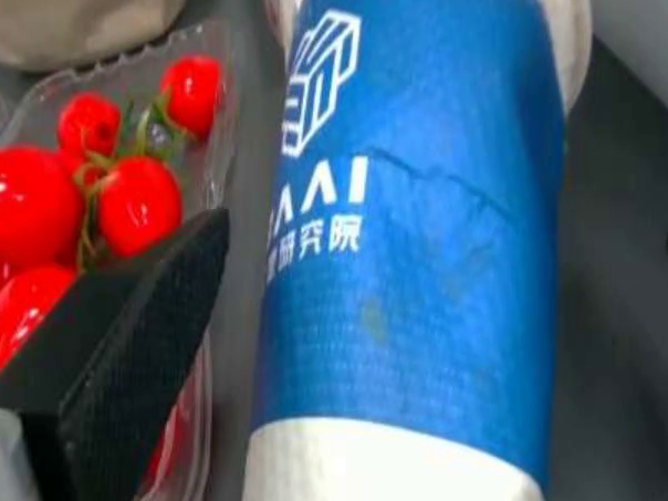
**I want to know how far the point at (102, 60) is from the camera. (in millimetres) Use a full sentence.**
The scene depth at the point at (102, 60) is 344 millimetres.

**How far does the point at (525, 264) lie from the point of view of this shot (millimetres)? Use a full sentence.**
Seen from the camera, the point at (525, 264) lies at a depth of 103 millimetres.

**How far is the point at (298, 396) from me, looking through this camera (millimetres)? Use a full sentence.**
The camera is separated from the point at (298, 396) by 94 millimetres.

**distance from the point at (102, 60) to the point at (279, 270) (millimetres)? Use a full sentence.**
From the point at (102, 60) to the point at (279, 270) it is 283 millimetres.

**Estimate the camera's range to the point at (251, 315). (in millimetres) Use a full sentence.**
The camera sees the point at (251, 315) at a depth of 183 millimetres.

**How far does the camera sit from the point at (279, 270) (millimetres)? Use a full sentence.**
The z-distance from the camera to the point at (279, 270) is 110 millimetres.

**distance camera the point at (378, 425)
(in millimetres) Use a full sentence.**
From the viewpoint of this photo, the point at (378, 425) is 88 millimetres away.

